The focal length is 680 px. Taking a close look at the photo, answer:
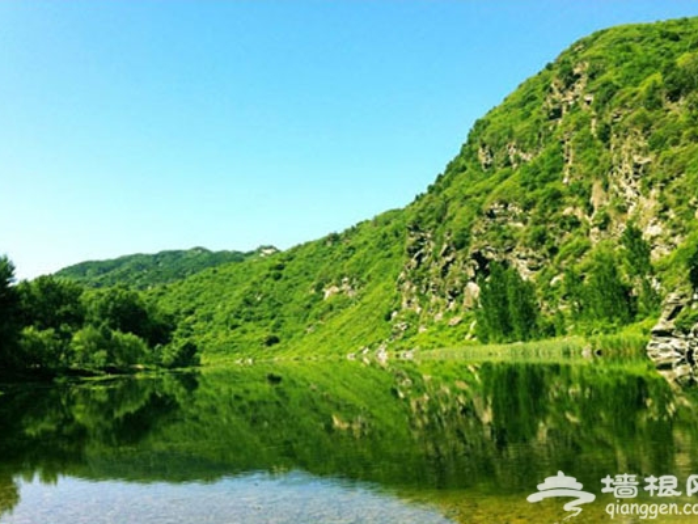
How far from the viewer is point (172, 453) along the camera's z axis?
1253 inches

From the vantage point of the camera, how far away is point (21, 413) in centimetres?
5391

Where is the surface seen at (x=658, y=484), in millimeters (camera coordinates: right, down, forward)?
(8834, 6349, 19605)

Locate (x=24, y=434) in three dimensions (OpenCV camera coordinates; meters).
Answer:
(-19.62, 10.41, 40.64)

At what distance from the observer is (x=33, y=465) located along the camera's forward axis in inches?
1171

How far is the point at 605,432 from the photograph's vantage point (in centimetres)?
2893

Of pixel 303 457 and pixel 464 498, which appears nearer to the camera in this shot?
pixel 464 498

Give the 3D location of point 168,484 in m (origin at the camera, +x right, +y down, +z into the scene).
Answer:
(-6.64, 8.16, 24.82)

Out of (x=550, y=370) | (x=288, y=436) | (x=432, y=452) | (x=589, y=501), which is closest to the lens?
(x=589, y=501)

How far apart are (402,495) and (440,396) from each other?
3328cm

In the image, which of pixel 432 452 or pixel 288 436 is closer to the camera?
pixel 432 452

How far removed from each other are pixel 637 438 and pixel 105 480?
2099cm

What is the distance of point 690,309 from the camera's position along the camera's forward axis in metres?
66.9

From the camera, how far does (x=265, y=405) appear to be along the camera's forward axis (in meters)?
54.7

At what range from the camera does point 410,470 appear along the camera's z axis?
78.4 feet

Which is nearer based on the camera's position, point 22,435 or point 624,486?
point 624,486

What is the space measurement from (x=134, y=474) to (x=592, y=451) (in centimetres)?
1773

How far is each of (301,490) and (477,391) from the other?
114 ft

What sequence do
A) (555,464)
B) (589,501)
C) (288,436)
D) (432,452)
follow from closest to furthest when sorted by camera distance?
(589,501) → (555,464) → (432,452) → (288,436)

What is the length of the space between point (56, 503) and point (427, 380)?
55.0 m

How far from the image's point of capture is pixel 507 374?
72.9 m

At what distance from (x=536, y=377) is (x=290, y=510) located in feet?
156

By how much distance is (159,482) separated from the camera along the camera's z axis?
82.4ft
